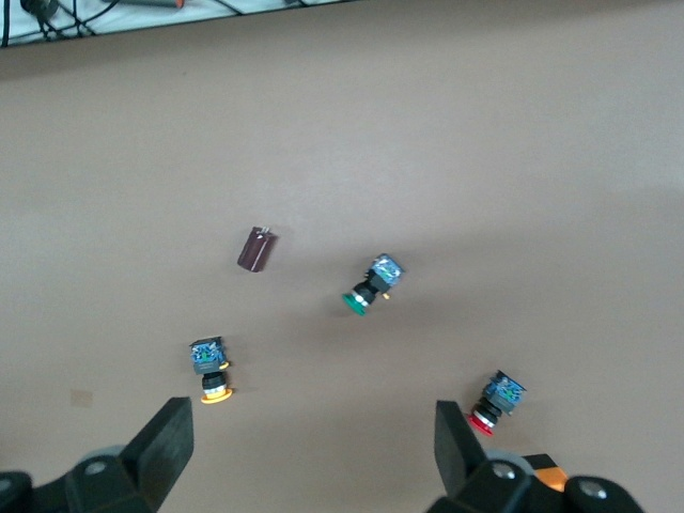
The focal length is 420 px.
end effector aim correction toward the dark red capacitor:
Left: 9.2 cm and up: 3.2 cm
the dark red capacitor depth along approach from the gripper tips:
35.0 cm
